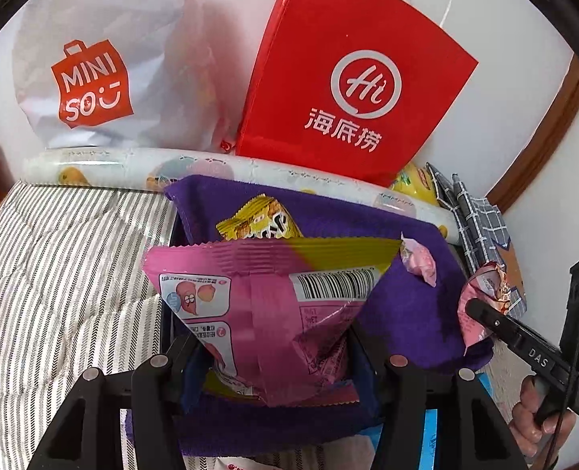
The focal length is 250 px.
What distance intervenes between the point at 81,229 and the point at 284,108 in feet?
0.783

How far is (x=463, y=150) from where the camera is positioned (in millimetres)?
424

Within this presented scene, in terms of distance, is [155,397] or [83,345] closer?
[155,397]

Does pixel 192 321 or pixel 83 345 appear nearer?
pixel 192 321

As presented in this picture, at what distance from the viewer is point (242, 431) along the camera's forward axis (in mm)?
96

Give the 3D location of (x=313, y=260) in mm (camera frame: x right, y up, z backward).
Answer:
(9, -9, -85)

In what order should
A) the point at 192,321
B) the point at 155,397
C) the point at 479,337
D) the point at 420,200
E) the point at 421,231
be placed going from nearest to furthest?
the point at 155,397, the point at 192,321, the point at 479,337, the point at 421,231, the point at 420,200

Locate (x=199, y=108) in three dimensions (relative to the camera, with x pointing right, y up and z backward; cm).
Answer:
(-9.3, 13.5, -22.1)

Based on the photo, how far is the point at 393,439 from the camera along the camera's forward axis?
40mm

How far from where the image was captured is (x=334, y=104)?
9.57 inches

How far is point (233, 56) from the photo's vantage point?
260 mm

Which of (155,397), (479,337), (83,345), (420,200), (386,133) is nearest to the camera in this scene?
(155,397)

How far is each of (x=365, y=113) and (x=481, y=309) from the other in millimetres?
239

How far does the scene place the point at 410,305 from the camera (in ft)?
0.769

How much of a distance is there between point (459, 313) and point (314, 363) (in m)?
0.193

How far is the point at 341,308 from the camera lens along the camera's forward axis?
79 millimetres

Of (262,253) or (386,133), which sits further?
(386,133)

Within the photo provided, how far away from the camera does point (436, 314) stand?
23.9cm

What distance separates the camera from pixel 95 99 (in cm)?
15.0

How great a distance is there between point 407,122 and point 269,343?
11.73 inches

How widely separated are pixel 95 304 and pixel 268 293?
149mm

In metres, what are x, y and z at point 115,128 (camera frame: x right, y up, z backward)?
(-0.167, 0.108, -0.179)

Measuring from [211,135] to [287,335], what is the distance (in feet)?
0.856
